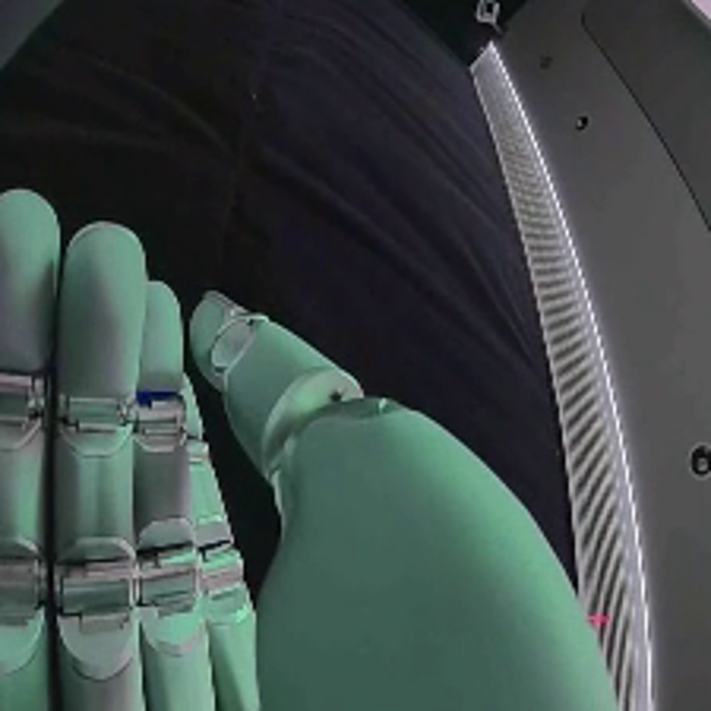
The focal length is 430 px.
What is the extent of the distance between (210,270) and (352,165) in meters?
0.637

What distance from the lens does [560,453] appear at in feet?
5.127

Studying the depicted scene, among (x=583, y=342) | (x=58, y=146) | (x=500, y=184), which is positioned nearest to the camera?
(x=58, y=146)

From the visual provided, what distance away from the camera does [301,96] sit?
1277mm

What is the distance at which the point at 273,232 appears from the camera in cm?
99.1

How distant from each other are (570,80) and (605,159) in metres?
0.561

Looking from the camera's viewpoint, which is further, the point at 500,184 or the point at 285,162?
the point at 500,184

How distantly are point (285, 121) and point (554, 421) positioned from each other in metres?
1.286

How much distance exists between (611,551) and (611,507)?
0.403ft

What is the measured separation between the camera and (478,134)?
2.230 metres

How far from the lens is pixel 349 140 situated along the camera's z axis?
1.352 m

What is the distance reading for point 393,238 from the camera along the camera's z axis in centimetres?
130.2

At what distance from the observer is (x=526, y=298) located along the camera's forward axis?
5.961 feet

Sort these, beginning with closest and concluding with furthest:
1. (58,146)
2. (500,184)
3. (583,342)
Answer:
(58,146), (583,342), (500,184)

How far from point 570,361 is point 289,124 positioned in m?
1.255

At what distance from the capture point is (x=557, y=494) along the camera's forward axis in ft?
4.751

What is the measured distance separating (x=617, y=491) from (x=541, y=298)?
0.770m

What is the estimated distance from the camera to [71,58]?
788mm

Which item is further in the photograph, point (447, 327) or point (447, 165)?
point (447, 165)

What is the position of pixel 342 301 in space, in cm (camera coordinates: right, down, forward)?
(-3.0, -10.7, 106.2)

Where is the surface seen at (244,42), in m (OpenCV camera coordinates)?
(-0.306, -0.799, 1.211)

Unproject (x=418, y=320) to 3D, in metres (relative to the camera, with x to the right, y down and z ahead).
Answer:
(0.182, -0.083, 1.243)

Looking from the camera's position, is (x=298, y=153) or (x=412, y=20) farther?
(x=412, y=20)
